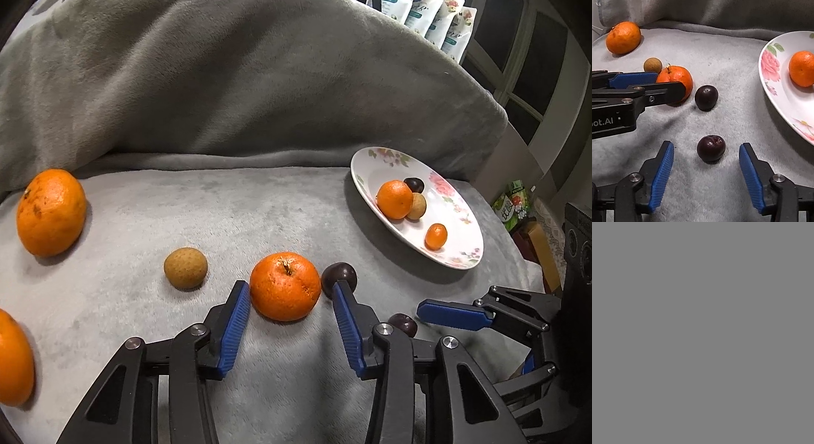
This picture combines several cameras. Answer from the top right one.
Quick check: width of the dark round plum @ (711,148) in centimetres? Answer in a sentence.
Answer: From the image, the width of the dark round plum @ (711,148) is estimated at 2.1 centimetres.
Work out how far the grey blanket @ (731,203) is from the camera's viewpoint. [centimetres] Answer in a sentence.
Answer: The camera sees the grey blanket @ (731,203) at a depth of 10.6 centimetres.
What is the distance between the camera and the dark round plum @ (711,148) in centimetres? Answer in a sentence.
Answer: The range from the camera to the dark round plum @ (711,148) is 12.2 centimetres.
